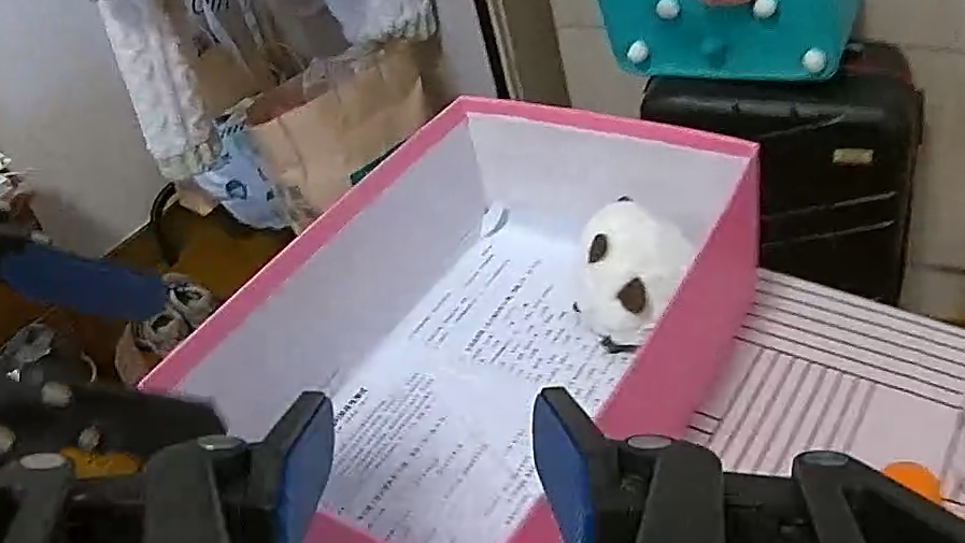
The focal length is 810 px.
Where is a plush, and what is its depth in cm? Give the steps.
Location: (628, 268)
Edge pixels: (595, 334), (654, 211)
Apparent size = √((654 − 595)² + (334 − 211)²) = 136 px
True size ≈ 7.7 cm
Distance from the camera = focal length × true size ÷ apparent size = 810 × 7.7 ÷ 136 = 45.9 cm
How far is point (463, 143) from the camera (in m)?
0.539
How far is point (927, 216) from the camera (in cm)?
107.0
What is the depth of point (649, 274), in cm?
42.3
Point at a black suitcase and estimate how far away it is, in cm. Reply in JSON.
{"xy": [838, 155], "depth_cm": 87.0}
